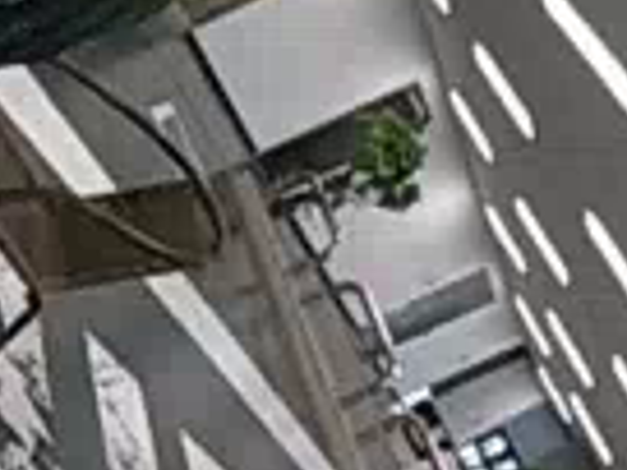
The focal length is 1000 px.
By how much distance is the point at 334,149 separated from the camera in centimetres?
880.9

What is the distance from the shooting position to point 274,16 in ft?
28.701

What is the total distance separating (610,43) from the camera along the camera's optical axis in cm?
536.6

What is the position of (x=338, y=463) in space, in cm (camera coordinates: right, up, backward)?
(19.2, -163.1, -709.5)

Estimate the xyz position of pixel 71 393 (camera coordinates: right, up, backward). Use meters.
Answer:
(-0.722, -0.482, -3.061)

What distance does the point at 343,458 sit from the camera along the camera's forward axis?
23.426ft

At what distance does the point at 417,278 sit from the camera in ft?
29.314

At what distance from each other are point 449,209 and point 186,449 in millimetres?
5343

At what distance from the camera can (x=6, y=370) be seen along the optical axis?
8.901ft

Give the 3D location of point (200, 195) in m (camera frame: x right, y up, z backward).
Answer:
(-0.251, 0.087, -2.312)

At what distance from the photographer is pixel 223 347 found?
5.489m

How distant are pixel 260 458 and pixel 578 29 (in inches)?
114.22

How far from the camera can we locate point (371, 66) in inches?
343.58

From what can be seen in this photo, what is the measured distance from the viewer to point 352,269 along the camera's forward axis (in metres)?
8.905
